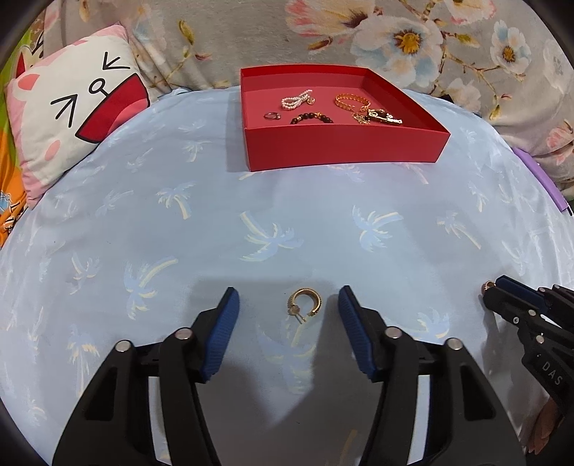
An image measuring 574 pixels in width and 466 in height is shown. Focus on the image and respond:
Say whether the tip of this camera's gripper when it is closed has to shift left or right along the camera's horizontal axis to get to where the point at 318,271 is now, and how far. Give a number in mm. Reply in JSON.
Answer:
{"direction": "right", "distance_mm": 20}

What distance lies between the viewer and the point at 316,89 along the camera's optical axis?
338 mm

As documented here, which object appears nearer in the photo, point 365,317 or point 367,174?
point 365,317

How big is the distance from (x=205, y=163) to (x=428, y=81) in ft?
1.787

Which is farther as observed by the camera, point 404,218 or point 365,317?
point 404,218

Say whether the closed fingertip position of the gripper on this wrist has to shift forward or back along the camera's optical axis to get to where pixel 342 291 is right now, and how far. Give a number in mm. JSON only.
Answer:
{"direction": "back", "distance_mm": 18}

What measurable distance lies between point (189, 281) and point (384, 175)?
0.203 m

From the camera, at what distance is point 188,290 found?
0.127 m

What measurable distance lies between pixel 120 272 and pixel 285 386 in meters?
0.141

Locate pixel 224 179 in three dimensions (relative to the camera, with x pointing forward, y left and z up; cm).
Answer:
(20.0, 6.0, 5.1)

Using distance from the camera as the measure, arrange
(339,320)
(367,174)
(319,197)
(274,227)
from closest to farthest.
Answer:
(339,320)
(274,227)
(319,197)
(367,174)

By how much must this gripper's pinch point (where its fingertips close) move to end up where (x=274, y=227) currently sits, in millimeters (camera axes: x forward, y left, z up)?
(31, 9, 39)

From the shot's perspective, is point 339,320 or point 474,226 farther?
point 474,226

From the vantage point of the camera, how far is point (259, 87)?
13.09 inches

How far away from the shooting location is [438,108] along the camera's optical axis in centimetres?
32.6

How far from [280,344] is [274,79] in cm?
39.8

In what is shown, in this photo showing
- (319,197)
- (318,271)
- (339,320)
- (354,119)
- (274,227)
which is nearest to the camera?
(339,320)

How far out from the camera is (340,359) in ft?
0.337

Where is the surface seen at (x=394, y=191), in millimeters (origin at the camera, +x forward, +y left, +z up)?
(191, -102, 39)

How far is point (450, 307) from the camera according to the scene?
0.116 metres

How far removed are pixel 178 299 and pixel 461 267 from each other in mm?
210

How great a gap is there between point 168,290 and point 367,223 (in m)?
0.152

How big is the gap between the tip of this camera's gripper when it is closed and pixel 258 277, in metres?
0.019

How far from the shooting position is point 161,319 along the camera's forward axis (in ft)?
0.371

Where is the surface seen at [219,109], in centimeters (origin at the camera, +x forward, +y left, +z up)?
(31.3, 11.3, 20.4)

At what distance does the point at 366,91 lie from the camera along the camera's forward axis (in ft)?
1.138

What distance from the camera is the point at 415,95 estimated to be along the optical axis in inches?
14.31
